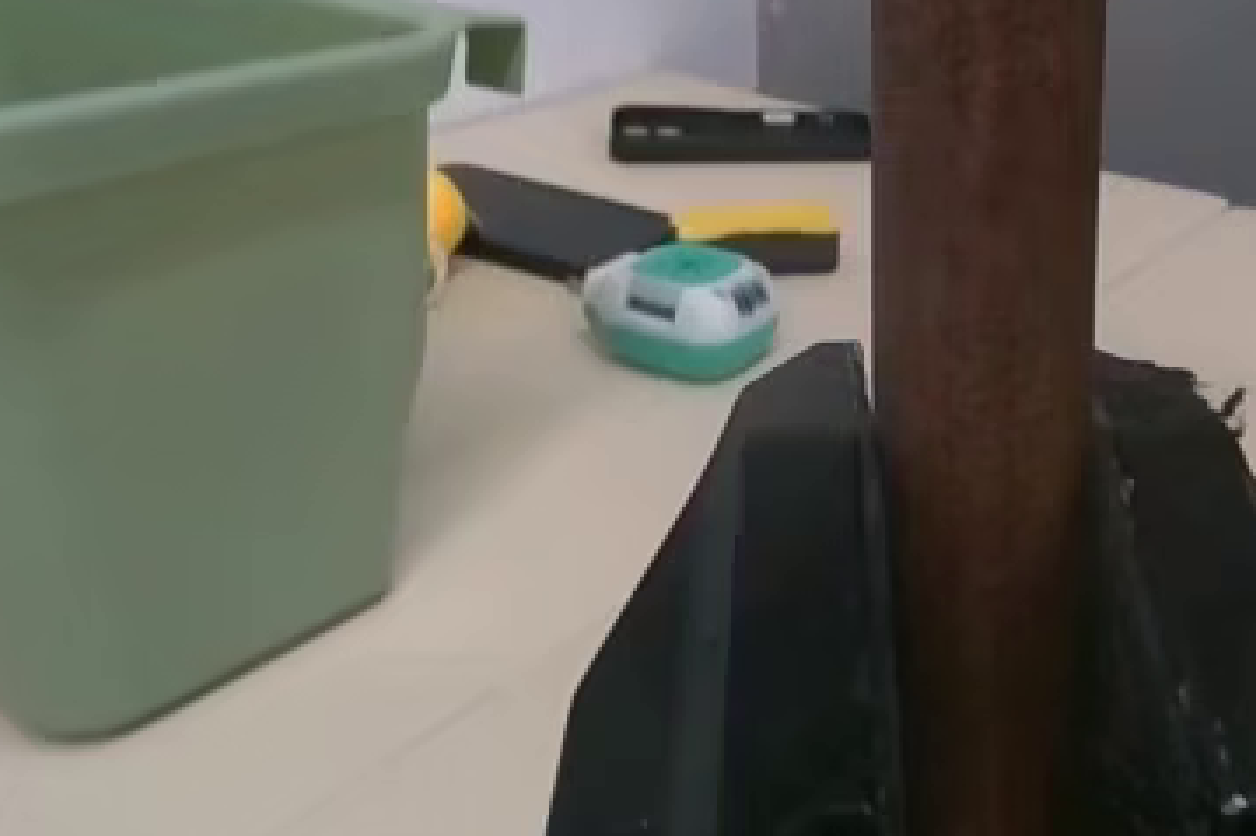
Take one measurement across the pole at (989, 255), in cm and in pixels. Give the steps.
Real size ≈ 1.1 cm
Opposite edges: (876, 255), (1093, 255)
Apparent size = 1093 - 876 = 217 px
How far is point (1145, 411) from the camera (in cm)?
7.8
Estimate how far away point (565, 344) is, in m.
0.504
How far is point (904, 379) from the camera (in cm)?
7.4
